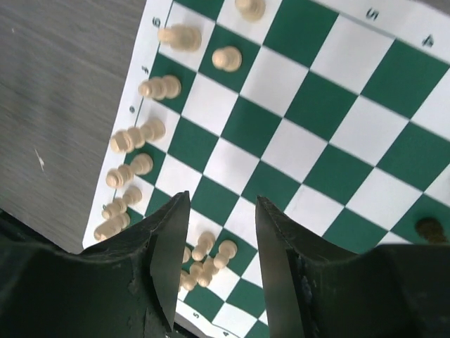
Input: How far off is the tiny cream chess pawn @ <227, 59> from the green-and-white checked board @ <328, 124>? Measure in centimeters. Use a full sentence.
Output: Between the green-and-white checked board @ <328, 124> and the tiny cream chess pawn @ <227, 59>, the distance is 8.3 cm.
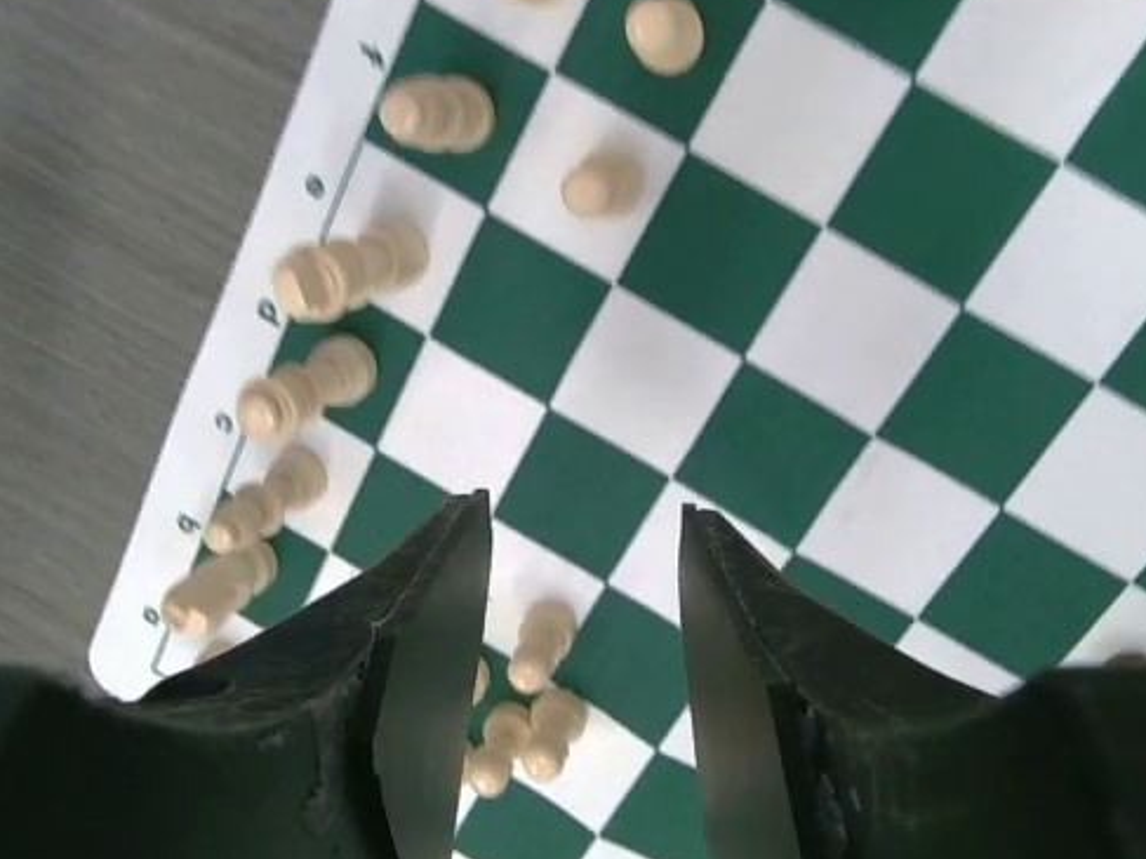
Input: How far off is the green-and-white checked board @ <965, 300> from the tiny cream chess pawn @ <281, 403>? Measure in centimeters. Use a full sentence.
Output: Between the tiny cream chess pawn @ <281, 403> and the green-and-white checked board @ <965, 300>, the distance is 15.9 cm.
